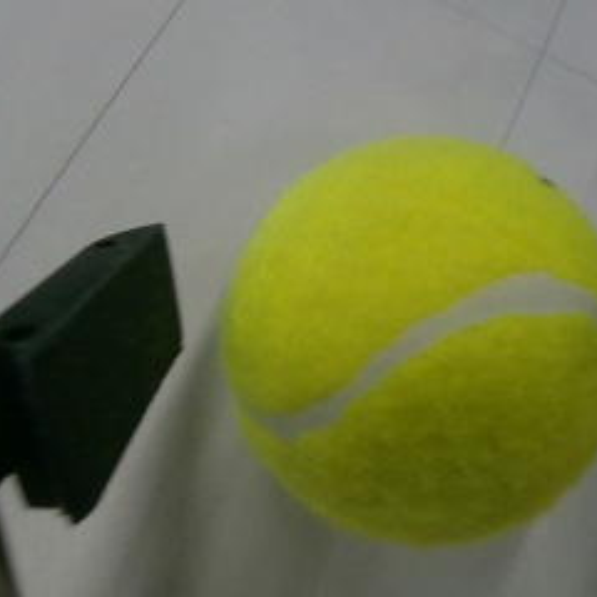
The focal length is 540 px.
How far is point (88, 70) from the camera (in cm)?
13.1
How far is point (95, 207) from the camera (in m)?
0.12
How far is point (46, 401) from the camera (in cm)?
6.2
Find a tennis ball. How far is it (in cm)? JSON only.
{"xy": [426, 327], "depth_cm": 6.4}
